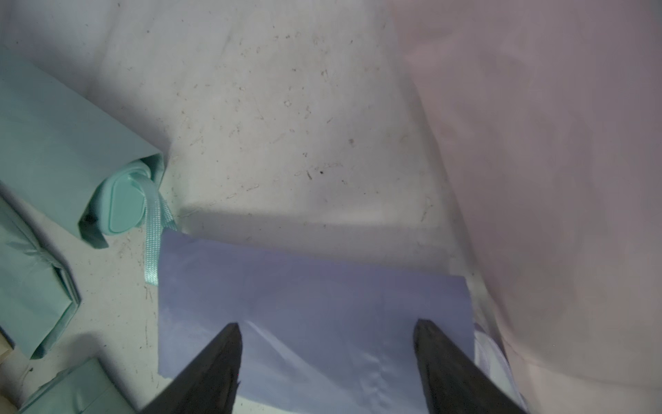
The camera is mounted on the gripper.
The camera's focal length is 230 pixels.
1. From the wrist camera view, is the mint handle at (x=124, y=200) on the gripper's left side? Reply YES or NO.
YES
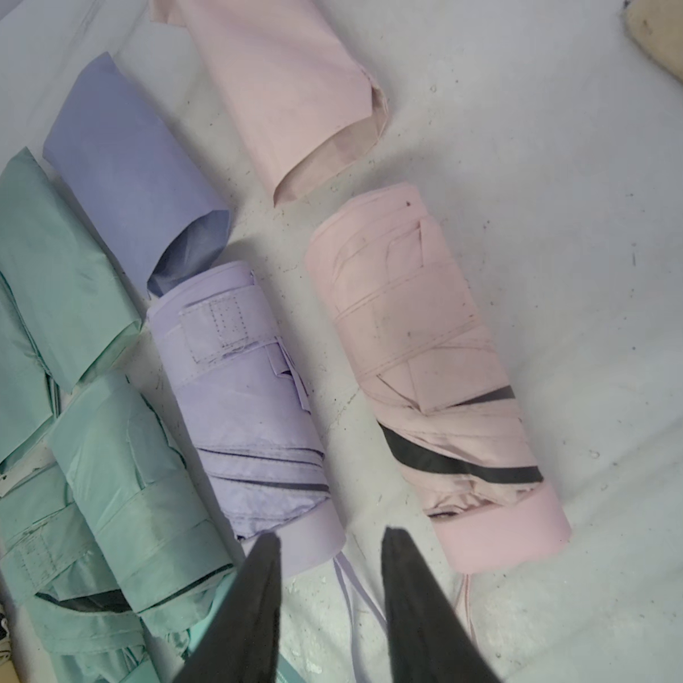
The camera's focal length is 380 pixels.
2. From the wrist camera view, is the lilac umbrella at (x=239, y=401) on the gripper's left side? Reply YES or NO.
YES
